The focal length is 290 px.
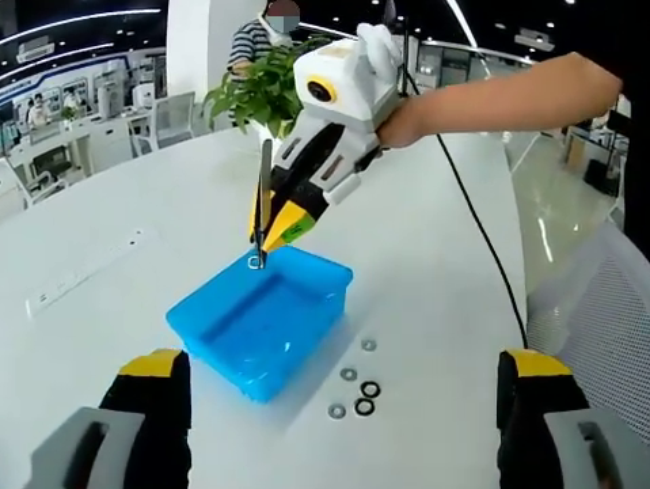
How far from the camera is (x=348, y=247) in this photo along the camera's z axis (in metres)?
0.43

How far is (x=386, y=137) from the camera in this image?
24.4 cm

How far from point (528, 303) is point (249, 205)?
516mm

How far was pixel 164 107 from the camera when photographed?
2016mm

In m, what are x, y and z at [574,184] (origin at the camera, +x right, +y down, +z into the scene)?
(3.923, -0.886, 3.165)

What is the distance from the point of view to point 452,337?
0.940 ft

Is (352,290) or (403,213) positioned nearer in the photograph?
(352,290)

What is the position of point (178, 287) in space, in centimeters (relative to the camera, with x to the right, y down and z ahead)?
(-19.5, 5.9, 34.3)

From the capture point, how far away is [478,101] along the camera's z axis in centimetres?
22.6

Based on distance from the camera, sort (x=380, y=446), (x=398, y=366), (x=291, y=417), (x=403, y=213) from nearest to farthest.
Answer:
(x=380, y=446) → (x=291, y=417) → (x=398, y=366) → (x=403, y=213)

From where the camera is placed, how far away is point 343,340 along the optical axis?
0.951 ft

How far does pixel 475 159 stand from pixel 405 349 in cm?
89.8

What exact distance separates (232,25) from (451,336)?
11.727 feet

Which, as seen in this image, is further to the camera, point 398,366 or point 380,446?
point 398,366

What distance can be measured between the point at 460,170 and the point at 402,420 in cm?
77.2

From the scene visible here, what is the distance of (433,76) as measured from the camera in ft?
16.51

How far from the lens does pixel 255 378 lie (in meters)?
0.20

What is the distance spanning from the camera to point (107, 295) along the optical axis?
1.024ft

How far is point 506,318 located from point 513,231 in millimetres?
262

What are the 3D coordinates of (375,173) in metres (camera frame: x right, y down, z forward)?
(0.130, -0.185, 0.719)

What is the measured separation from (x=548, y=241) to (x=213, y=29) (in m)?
3.95

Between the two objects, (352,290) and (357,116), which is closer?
(357,116)

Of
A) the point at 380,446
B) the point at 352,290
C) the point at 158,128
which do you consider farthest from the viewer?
the point at 158,128
